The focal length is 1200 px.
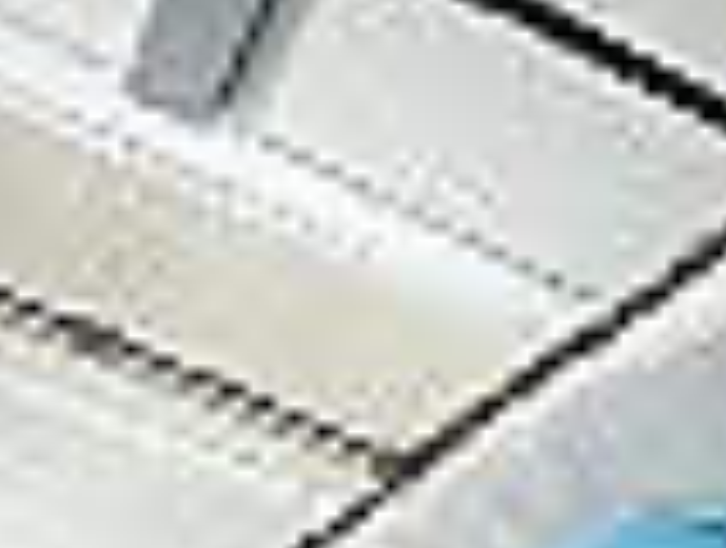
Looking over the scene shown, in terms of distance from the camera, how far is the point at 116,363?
2.923m

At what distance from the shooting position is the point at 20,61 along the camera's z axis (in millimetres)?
1821

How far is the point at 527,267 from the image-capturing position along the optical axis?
1.871 m

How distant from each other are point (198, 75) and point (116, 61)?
0.160m

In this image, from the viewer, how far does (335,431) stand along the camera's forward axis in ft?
9.885

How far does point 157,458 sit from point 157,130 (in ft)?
4.089

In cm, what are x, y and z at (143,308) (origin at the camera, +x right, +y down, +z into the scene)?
(-47.6, 7.7, 291.3)

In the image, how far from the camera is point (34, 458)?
286.1 cm

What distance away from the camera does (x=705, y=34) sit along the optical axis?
1373 millimetres

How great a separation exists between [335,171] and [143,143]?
28.8cm

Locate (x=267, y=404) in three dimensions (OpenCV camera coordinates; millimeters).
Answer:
(-210, 310, 2980)

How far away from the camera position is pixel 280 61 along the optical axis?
1.645 meters

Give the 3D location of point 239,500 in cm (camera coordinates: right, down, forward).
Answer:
(-26.7, 52.5, 292.4)

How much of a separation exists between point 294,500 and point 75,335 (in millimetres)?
619

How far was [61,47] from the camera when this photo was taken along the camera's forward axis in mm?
1784

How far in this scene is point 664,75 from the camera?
89.9 centimetres
